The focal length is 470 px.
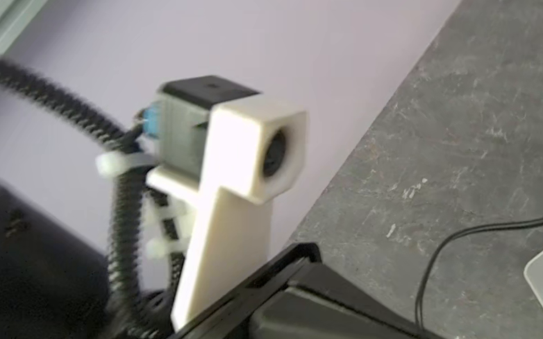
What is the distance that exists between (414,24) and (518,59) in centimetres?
22.4

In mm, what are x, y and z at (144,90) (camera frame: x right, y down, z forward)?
(-139, -87, 626)

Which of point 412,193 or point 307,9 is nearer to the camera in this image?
point 412,193

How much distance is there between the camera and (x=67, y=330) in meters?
0.221

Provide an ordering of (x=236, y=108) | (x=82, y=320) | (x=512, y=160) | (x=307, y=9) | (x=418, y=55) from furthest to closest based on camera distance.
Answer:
(x=418, y=55)
(x=307, y=9)
(x=512, y=160)
(x=82, y=320)
(x=236, y=108)

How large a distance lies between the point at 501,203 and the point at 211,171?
1.185 feet

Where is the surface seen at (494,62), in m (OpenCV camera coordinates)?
(0.280, -0.128, 0.544)

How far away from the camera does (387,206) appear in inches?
22.17

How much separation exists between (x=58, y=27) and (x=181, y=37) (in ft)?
0.391

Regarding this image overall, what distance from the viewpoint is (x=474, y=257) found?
429mm

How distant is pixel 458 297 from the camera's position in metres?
0.423

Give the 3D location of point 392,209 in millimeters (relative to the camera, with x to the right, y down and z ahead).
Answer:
(150, 46, 555)

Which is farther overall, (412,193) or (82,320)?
(412,193)

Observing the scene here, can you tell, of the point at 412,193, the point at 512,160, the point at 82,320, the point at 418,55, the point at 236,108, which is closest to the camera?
the point at 236,108

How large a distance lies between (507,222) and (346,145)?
0.349 m

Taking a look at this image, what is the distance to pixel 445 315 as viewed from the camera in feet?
1.390

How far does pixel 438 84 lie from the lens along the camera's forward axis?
0.608 metres

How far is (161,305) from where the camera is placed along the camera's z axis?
0.210 m

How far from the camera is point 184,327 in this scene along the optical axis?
19.2 centimetres

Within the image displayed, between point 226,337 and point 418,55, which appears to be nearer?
point 226,337

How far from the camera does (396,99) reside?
66.1 cm

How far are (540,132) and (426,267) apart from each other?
18.1cm

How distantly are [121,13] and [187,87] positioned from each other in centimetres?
45.1
